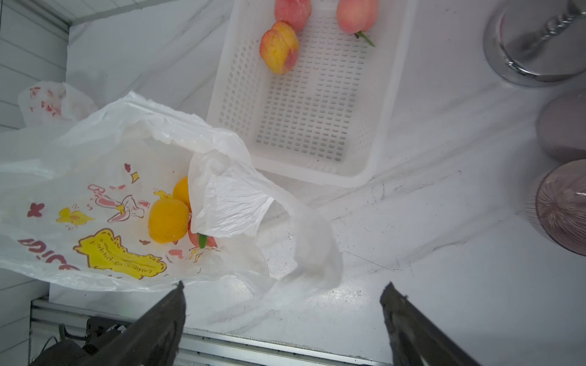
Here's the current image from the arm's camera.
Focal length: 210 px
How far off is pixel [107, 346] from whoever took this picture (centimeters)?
The camera is 6.3 cm from pixel [107, 346].
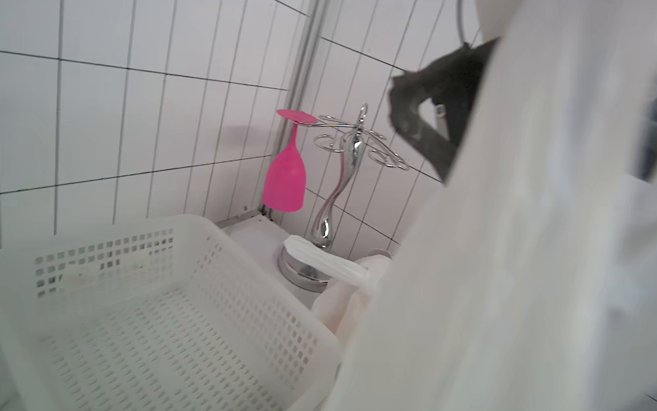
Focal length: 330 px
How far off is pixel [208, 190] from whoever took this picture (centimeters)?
The camera is 70.2 cm from pixel [208, 190].
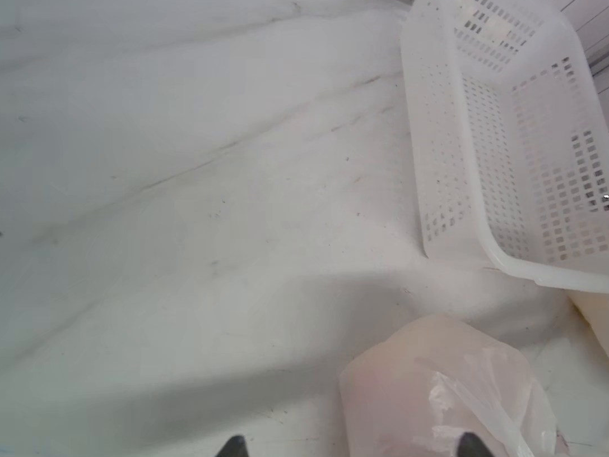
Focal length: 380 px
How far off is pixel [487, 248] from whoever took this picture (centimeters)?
The camera is 27.0 cm from pixel [487, 248].
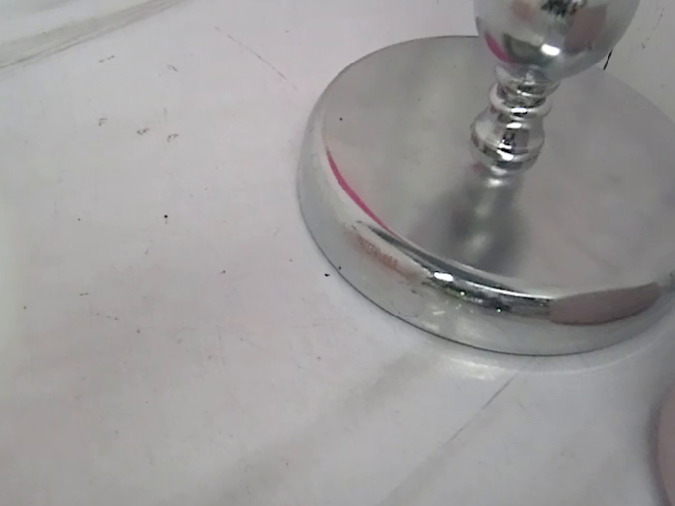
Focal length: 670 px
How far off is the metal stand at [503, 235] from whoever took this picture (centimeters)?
The camera is 23.1 cm from the metal stand at [503, 235].
